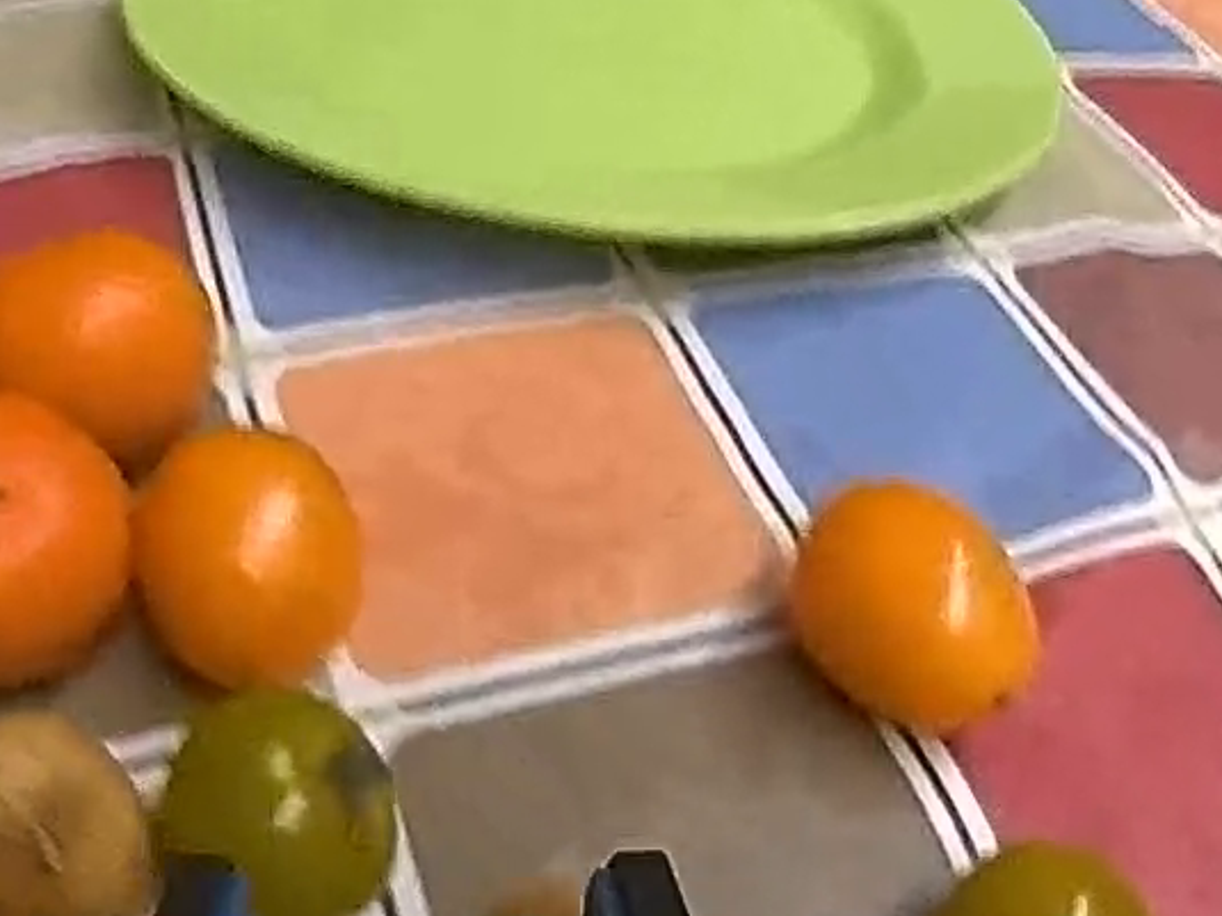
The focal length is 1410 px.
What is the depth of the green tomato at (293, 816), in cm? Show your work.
Real size ≈ 2.8 cm
Endpoints: (190, 730), (381, 891)
Size in the image = √((381 − 190)² + (891 − 730)²) = 250 px
Distance = focal length × real size ÷ size in the image = 1410 × 2.8 ÷ 250 = 15.8 cm
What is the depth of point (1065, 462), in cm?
22.9
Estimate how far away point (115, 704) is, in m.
0.19
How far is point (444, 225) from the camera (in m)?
0.27
